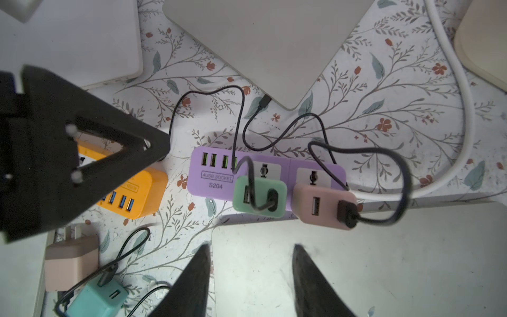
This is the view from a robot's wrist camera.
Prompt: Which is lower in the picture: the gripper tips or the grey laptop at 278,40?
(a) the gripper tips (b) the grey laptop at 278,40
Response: (a)

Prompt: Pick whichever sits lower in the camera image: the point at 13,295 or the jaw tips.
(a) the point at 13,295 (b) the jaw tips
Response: (a)

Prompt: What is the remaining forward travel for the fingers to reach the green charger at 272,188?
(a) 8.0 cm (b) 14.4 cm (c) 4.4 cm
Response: (c)

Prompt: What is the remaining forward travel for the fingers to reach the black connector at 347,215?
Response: 2.5 cm.

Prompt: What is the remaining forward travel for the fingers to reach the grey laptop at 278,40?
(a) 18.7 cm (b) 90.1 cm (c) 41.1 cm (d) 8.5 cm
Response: (a)

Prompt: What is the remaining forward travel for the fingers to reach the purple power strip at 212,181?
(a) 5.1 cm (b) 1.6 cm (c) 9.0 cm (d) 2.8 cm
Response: (c)

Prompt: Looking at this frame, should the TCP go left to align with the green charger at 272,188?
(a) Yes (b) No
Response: (b)

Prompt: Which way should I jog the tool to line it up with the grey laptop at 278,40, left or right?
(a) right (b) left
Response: (a)

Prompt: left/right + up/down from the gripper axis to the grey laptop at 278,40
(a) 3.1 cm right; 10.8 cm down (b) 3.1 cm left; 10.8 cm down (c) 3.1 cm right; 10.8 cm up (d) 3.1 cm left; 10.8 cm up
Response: (c)

